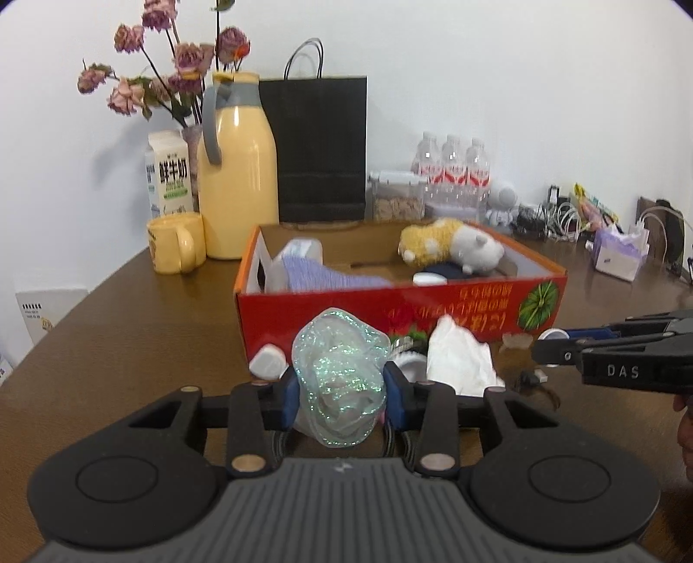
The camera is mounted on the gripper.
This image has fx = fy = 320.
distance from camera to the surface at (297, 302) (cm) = 23.7
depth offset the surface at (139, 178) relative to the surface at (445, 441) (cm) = 58.8
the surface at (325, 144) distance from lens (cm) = 58.4
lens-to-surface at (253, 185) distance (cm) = 48.0
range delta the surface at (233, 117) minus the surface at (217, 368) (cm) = 17.1
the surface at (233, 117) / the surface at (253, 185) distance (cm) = 11.6
